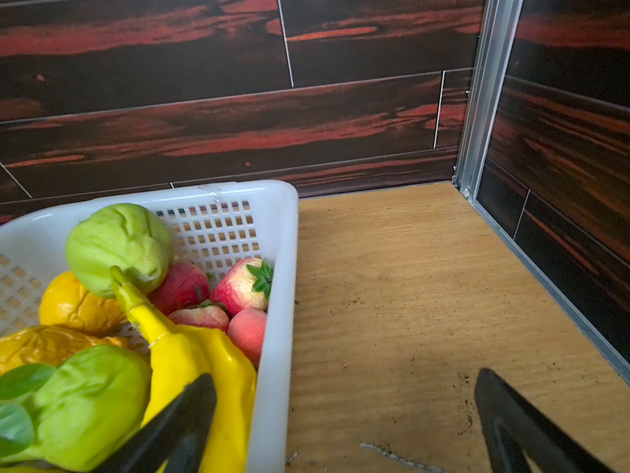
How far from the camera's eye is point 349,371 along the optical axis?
0.216 meters

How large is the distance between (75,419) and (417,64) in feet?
1.527

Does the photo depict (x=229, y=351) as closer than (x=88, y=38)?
Yes

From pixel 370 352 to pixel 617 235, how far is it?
0.246m

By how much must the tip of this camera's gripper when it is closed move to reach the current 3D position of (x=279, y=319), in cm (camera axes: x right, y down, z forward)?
(-2.5, -1.4, 3.1)

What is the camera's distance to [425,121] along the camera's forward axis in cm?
40.6

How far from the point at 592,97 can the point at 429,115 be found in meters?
0.205

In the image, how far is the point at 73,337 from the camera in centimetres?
20.9

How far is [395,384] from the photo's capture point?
0.201 meters

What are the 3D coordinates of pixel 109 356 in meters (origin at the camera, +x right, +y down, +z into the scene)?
(-0.119, 0.065, 0.170)

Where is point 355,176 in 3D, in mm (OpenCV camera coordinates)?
(74, -98, 458)

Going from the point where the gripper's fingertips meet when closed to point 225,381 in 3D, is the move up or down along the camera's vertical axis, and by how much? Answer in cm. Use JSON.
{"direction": "down", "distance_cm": 2.5}

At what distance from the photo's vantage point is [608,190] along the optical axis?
21.4cm

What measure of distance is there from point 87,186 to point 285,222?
454mm

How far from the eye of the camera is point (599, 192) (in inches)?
8.79

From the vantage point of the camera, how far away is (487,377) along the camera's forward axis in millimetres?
82

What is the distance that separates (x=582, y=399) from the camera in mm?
169

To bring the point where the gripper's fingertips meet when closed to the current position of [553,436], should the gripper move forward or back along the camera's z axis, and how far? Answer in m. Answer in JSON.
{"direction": "back", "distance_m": 0.036}

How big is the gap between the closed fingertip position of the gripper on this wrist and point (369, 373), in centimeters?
13.4

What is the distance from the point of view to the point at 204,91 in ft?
1.258

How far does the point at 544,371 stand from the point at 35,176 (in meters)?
0.694

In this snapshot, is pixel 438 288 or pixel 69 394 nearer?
pixel 69 394

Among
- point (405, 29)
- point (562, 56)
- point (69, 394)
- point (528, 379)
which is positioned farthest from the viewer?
point (405, 29)

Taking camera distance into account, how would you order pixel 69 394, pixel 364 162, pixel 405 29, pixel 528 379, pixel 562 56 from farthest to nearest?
pixel 364 162
pixel 405 29
pixel 562 56
pixel 528 379
pixel 69 394

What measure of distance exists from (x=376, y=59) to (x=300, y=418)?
403 mm

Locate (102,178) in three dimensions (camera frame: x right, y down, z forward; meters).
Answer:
(-0.337, -0.087, 0.463)

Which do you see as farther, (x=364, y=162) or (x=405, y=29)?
(x=364, y=162)
